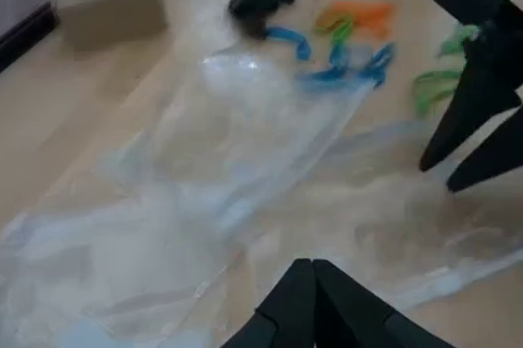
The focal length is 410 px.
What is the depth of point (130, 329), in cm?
23.5
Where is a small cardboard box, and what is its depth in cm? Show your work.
Position in the image: (111, 11)
Opposite edges: (58, 15), (165, 15)
Apparent size = 165 − 58 = 107 px
Real size ≈ 10.5 cm
Distance = focal length × real size ÷ apparent size = 410 × 10.5 ÷ 107 = 40.2 cm
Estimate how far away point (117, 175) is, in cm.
31.4
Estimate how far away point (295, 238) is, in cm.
26.4
